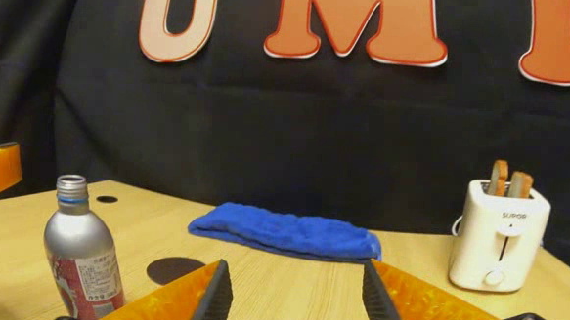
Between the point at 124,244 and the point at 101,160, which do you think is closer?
the point at 124,244

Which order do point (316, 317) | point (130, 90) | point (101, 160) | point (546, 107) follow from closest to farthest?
point (316, 317) < point (546, 107) < point (130, 90) < point (101, 160)

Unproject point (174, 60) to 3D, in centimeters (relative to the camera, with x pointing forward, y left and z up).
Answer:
(73.8, 28.9, 28.5)

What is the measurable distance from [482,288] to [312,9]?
0.660 m

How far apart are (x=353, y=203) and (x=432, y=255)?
0.702ft

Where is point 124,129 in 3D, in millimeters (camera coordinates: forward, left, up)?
(835, 473, 93)

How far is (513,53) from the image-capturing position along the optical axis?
0.454 m

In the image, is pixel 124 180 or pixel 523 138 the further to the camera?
pixel 124 180

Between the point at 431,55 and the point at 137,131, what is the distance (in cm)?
77.4

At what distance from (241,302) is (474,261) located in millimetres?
327

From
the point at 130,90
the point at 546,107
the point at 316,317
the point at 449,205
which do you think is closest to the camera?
the point at 316,317

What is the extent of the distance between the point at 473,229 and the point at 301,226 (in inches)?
13.36

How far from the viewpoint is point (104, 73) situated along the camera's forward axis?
831 mm

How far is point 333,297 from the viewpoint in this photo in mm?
402

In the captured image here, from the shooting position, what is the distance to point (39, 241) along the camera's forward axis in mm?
418

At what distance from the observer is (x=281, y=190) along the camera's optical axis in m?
0.708

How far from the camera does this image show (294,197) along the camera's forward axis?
0.701 m

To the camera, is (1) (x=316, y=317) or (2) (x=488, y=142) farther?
(2) (x=488, y=142)

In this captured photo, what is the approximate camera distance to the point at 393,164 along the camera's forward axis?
0.610 m

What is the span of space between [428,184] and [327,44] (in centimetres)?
38.9

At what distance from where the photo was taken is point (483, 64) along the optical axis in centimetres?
48.8

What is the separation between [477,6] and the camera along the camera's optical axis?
45.6 centimetres

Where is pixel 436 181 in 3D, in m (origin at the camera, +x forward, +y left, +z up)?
(0.588, -0.309, -0.057)
